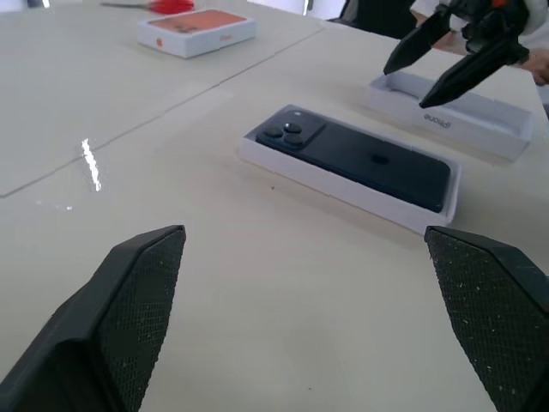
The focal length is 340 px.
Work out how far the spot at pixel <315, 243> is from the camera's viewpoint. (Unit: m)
about 0.235 m
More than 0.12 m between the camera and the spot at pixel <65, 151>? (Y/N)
Y
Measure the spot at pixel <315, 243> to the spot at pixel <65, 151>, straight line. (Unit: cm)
about 21.8 cm
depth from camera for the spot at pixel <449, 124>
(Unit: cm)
about 37.6 cm
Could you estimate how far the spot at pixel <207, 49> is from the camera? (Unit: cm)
about 48.2 cm
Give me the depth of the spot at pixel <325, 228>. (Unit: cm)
about 24.8 cm
